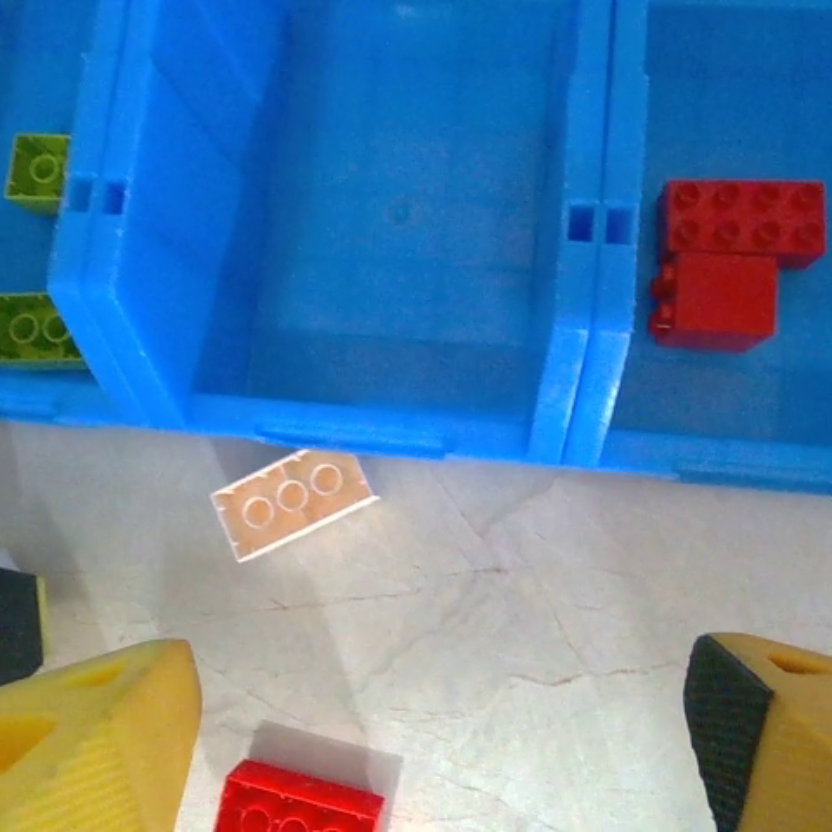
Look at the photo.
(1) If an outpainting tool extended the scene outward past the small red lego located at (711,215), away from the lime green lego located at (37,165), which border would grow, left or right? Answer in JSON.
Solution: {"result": "right"}
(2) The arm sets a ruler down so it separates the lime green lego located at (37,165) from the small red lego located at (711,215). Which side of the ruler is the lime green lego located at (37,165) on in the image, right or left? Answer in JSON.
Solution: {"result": "left"}
